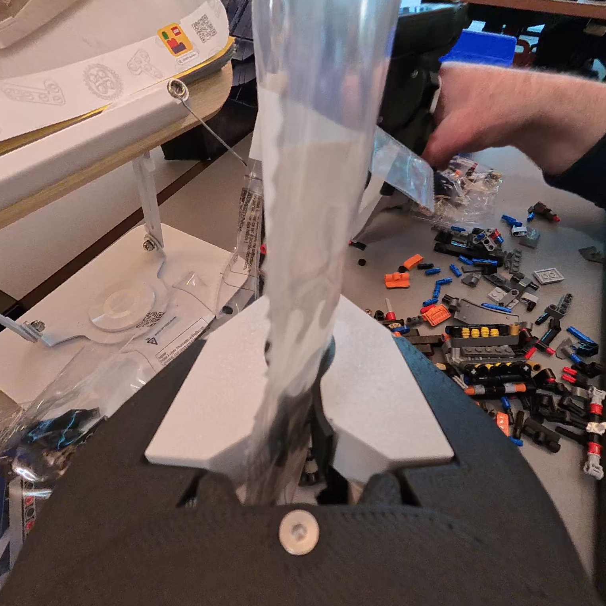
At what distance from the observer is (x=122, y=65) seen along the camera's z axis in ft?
0.636

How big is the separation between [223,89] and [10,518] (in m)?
0.328

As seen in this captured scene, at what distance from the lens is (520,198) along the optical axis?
41.6 centimetres

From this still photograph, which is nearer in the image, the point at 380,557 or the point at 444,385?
the point at 380,557

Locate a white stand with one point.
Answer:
(106, 321)

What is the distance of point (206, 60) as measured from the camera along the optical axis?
222 millimetres

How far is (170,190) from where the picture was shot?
1.445ft

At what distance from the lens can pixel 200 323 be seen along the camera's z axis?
30.7 cm

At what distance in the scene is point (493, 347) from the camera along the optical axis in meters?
0.262

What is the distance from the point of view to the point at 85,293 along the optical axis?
331mm

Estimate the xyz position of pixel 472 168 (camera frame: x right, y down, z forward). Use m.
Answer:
(0.200, -0.158, 0.384)

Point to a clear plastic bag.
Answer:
[316,135]

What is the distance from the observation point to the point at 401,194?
333 mm

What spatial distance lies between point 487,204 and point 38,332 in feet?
1.601

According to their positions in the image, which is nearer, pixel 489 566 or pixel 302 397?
pixel 489 566

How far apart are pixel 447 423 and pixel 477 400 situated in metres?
0.226

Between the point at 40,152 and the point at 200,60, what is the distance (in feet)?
0.400

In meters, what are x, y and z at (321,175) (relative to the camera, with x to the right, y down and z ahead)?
(0.003, -0.024, 0.061)
